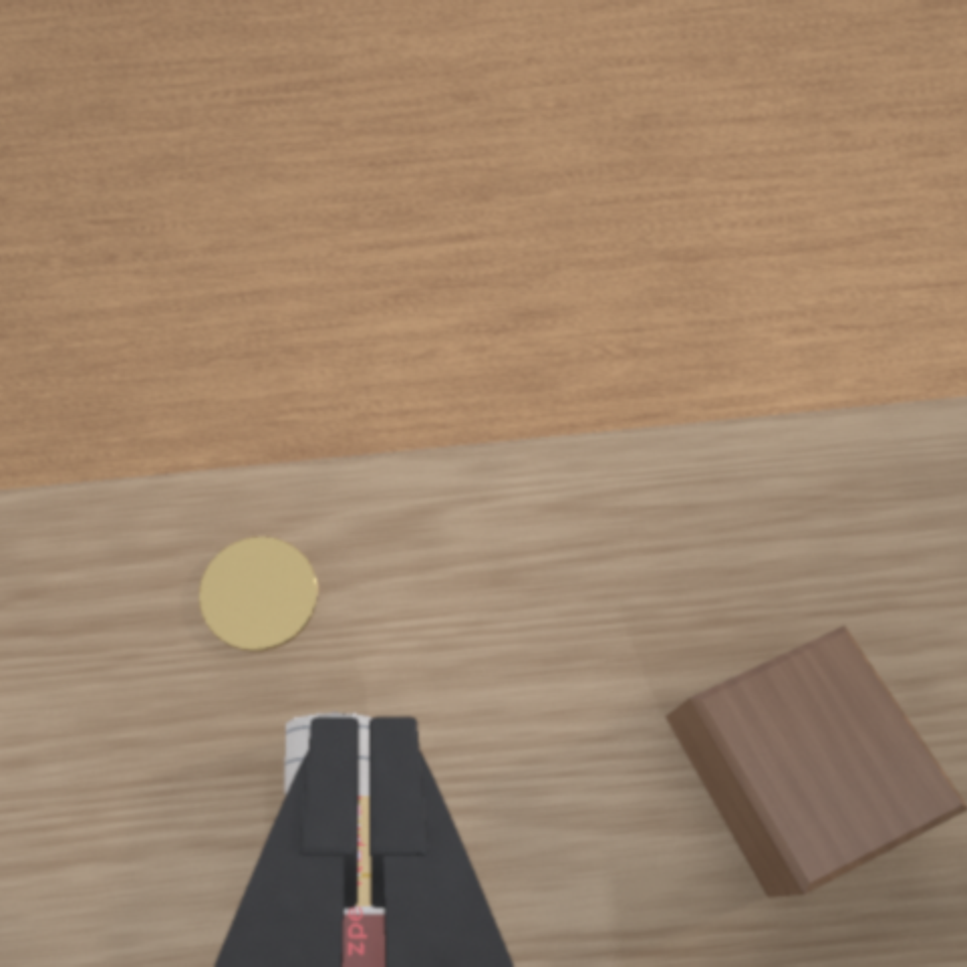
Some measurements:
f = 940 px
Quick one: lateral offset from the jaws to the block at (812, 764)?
7.9 cm right.
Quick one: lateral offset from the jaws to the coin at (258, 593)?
2.2 cm left.
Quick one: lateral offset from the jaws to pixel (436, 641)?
1.5 cm right.
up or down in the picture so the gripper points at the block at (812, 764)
Down.
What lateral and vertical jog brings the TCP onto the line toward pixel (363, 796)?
0.0 cm left; 1.8 cm down.
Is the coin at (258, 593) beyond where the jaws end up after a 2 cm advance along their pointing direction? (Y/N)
Y.
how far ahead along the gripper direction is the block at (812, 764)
0.8 cm.
